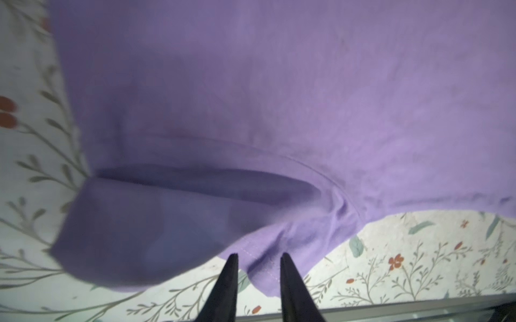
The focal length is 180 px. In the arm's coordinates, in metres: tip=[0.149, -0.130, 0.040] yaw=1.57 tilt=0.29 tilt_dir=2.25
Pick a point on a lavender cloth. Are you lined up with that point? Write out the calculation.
Lavender cloth: pixel (275, 122)
Spot straight below the gripper: (247, 233)
Gap right in the picture ≈ 0.018 m
Gap up in the picture ≈ 0.066 m
Picture right, in the arm's axes = (cos(yaw), sin(yaw)) = (cos(1.57), sin(1.57)) = (0.001, 1.000)
Picture up, in the arm's axes = (-sin(yaw), cos(yaw)) = (-1.000, 0.001)
Move = gap right × picture right + gap up × picture up = 0.018 × (0.001, 1.000) + 0.066 × (-1.000, 0.001) = (-0.066, 0.018) m
Goal = tip + move = (0.149, -0.130) + (-0.066, 0.018) = (0.083, -0.112) m
Distance to move = √((-0.066)² + 0.018²) = 0.068 m
Lined up (within 0.02 m)? 0.068 ≥ 0.02, so no
